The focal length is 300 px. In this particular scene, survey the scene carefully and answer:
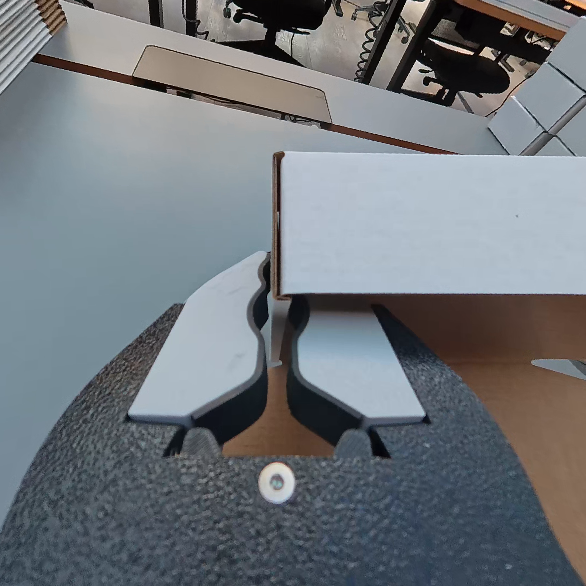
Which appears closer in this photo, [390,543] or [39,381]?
[390,543]

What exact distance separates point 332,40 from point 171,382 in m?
3.537

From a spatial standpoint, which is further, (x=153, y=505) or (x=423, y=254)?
(x=423, y=254)

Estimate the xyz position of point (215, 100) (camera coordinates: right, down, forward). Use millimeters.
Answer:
(-99, -243, 360)

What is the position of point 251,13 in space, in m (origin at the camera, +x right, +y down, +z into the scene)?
(-0.220, -1.459, 1.471)

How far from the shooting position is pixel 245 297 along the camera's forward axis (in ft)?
0.315

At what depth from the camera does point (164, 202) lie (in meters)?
0.248

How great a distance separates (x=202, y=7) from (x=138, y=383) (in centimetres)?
327.0

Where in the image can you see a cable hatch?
(231,86)

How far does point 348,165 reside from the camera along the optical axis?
0.093 m

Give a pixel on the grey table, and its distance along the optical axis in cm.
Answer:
(59, 232), 20.7 cm

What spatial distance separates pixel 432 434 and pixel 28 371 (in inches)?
7.95

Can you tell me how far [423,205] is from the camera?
0.086 m

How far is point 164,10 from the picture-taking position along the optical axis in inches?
81.75

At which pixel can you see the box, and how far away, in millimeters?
[454, 224], 84 millimeters

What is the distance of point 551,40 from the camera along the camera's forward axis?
1.460m

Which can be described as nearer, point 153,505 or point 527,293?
point 153,505

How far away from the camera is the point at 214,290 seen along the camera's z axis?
99mm

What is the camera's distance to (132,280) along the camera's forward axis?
0.205 meters

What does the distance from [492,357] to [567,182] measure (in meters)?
0.114
